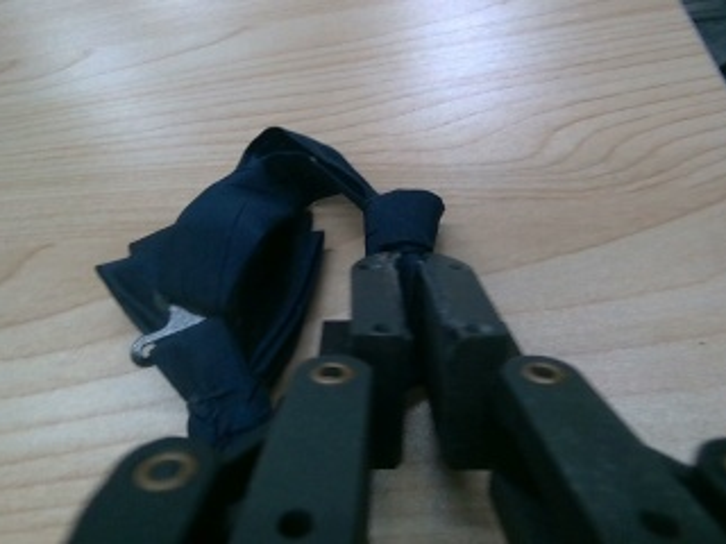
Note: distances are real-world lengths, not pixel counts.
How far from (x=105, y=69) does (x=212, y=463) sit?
0.186m

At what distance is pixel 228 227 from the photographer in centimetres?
9.7

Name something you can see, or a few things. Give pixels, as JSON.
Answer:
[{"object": "navy tie", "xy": [230, 273]}]

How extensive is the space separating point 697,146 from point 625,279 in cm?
4.7

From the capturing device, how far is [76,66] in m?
0.194

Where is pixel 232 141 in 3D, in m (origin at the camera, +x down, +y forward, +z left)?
(-0.042, 0.157, 0.041)

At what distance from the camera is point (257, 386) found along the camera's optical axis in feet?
0.295

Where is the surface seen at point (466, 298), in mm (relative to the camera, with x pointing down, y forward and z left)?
(4, 81, -17)

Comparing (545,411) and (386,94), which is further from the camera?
(386,94)

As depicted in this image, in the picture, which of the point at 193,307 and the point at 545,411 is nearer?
the point at 545,411

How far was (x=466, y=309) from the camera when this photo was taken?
78 millimetres

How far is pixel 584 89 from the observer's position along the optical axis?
0.145m

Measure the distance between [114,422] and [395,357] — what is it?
0.254 feet

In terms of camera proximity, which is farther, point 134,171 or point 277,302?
point 134,171

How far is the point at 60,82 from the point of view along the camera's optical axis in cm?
19.0

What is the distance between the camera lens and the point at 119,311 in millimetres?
130

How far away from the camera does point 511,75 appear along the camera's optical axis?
15.3 centimetres
